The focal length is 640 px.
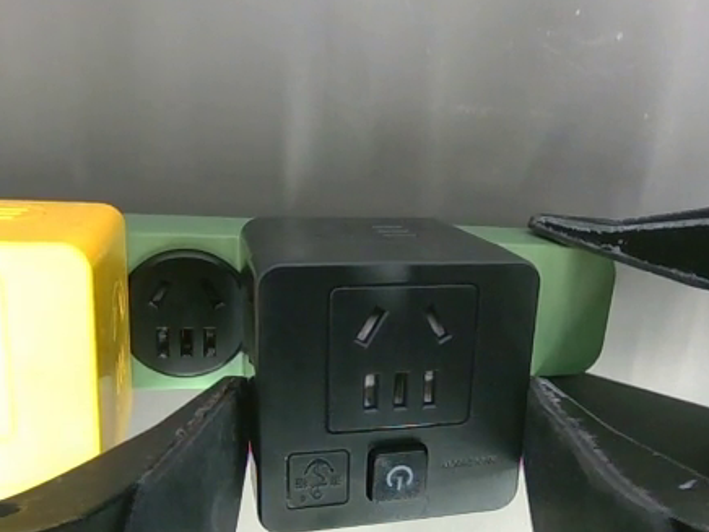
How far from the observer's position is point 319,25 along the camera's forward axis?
0.202 m

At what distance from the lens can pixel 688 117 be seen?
23.5 centimetres

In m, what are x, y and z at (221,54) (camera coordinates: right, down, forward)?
(-0.040, -0.064, 0.199)

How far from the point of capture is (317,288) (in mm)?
121

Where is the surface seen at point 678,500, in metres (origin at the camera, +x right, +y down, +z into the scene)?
(0.040, 0.029, 0.074)

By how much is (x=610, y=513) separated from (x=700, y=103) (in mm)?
201

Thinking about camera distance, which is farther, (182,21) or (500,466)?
(182,21)

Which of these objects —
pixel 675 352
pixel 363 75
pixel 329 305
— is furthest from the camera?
pixel 675 352

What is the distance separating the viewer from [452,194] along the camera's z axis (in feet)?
0.738

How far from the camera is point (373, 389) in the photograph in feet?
0.416

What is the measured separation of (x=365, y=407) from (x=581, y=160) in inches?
5.82

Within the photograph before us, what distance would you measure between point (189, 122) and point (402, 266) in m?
0.108

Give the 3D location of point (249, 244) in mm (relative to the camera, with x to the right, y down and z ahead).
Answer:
(-22, -4, 137)

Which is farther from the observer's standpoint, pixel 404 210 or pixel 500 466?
pixel 404 210

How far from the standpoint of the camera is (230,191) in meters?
0.210

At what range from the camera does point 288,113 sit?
20.7cm

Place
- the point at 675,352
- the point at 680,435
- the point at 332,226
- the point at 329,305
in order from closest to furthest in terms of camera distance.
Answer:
the point at 329,305 < the point at 332,226 < the point at 680,435 < the point at 675,352

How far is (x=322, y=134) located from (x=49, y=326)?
117 mm

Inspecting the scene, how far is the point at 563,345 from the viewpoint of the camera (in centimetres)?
20.9

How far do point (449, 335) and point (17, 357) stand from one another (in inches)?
3.24

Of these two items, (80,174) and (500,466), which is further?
(80,174)

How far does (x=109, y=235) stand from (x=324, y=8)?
107 millimetres

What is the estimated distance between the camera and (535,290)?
0.437ft
